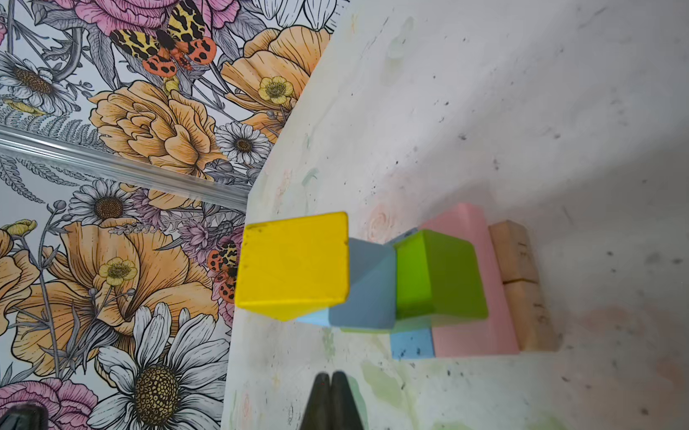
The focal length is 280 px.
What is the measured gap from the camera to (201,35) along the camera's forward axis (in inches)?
16.91

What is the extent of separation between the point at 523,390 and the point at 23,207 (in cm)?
84.4

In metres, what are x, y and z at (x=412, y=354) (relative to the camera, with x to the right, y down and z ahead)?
(0.032, 0.063, 0.133)

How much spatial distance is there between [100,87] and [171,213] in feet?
0.94

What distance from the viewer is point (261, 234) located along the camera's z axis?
3.77 inches

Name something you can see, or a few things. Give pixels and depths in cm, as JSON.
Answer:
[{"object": "green brick", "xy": [436, 275], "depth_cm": 10.0}, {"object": "pink brick", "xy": [501, 323], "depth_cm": 11.0}, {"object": "light blue cube", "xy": [370, 287], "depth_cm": 10.2}]

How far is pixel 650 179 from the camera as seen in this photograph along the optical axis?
103 millimetres

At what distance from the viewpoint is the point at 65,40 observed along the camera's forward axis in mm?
425

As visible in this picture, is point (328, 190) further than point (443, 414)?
Yes

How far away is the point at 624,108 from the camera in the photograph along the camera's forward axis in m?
0.11

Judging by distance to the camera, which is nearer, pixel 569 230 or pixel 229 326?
pixel 569 230

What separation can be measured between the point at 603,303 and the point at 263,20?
1.568 ft

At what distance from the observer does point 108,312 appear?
542mm

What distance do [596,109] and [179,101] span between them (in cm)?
60.1

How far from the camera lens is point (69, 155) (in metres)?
0.60

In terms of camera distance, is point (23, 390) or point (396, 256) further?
point (23, 390)

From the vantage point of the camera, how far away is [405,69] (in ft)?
0.80

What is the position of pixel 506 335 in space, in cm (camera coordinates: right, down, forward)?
(6.1, 4.3, 10.8)
